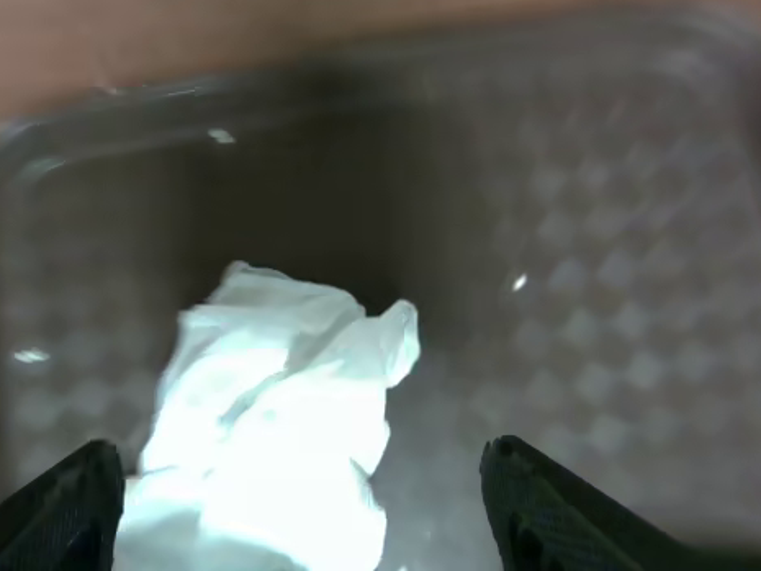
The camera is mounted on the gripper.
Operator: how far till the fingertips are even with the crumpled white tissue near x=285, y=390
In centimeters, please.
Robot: 5.5 centimetres
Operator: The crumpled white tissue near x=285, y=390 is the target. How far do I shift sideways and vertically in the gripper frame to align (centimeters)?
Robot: left 0.5 centimetres; down 2.6 centimetres
